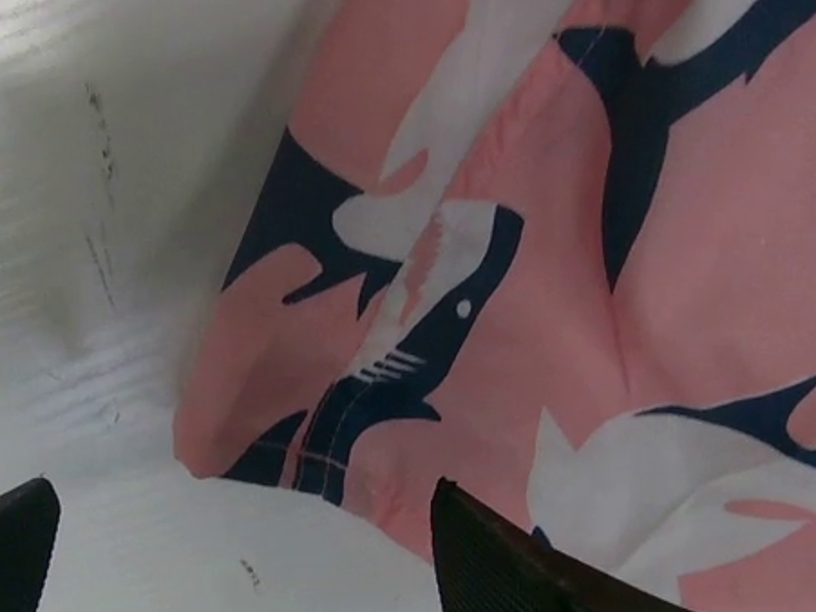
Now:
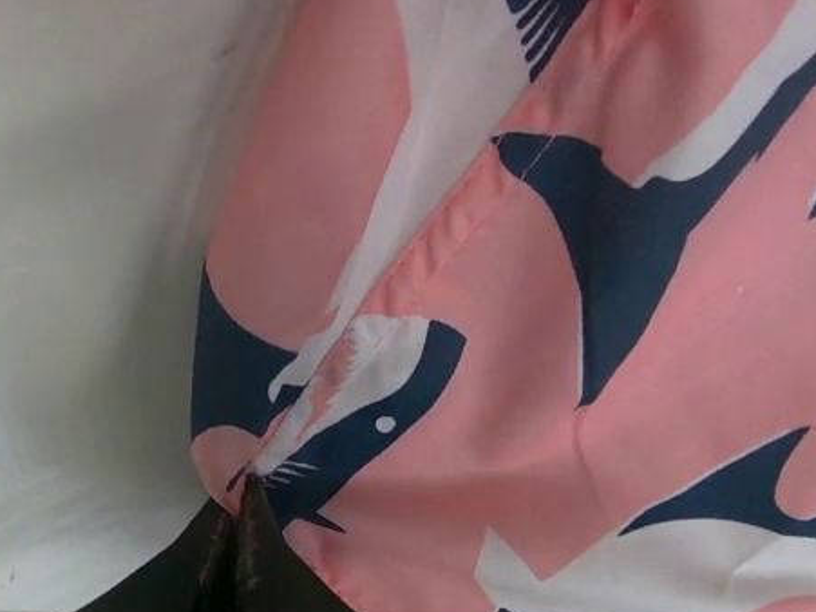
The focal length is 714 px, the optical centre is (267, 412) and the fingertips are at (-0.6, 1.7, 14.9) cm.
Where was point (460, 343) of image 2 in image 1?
[519, 225]
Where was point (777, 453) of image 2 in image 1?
[794, 393]
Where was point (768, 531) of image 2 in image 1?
[775, 449]
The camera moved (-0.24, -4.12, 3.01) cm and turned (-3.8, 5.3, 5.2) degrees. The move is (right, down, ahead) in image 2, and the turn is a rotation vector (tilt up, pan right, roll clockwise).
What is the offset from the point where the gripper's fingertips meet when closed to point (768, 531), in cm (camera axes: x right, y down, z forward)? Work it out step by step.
Same point in image 1: (775, 449)
Lens distortion: small
With the camera's turn undone = (775, 449) rotated by (3.8, -5.3, -5.2) degrees = (681, 360)
Disparity in y = 360 - 531 = -171 px
Pixels from centre = 360 - 412 = -52 px
Depth = (focal length * move down - pixels from centre * move ahead) / disparity = (714 * (-4.12) - (-52) * 3.01) / (-171) = (-2941.68 - (-156.52)) / (-171) = -2785.16 / (-171) = 16.3 cm
Right of the camera ~ 11.6 cm
Down from the camera ~ 2.8 cm
Offset = (right, down, depth) - fingertips = (11.6, 2.8, 16.3) - (-0.6, 1.7, 14.9) = (12.2, 1.1, 1.4) cm
If I closed now, would that point be between the fingertips? no
